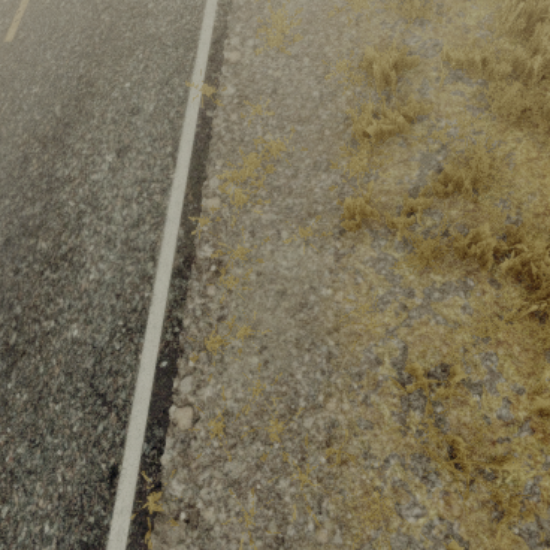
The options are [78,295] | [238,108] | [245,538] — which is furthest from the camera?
[238,108]

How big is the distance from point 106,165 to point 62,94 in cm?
169

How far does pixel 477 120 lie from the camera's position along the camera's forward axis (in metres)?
5.02

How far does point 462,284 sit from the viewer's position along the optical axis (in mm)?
4462

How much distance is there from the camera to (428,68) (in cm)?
540

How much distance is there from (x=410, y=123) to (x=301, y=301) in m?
2.33

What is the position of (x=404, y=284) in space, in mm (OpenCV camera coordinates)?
(1223, 65, 4604)

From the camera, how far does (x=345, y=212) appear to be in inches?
192

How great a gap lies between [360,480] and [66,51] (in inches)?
278

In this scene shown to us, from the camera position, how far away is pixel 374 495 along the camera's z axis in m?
4.09

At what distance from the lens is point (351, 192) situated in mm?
5100

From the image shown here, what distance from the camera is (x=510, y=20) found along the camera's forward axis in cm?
519

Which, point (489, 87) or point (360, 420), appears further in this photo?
point (489, 87)

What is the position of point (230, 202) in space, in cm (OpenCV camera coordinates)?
(-51, -85, 537)

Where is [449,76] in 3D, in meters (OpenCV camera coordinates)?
(1.98, -2.28, 5.29)

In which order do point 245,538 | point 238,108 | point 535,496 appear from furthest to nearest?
point 238,108 → point 245,538 → point 535,496

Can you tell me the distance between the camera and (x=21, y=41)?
24.3 feet

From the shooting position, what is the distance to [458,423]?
161 inches

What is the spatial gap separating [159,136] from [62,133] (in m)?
1.52

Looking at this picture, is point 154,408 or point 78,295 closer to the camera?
point 154,408

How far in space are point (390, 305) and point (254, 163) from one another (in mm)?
2240

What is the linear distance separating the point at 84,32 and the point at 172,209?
3.87 meters

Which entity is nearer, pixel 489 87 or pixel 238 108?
pixel 489 87
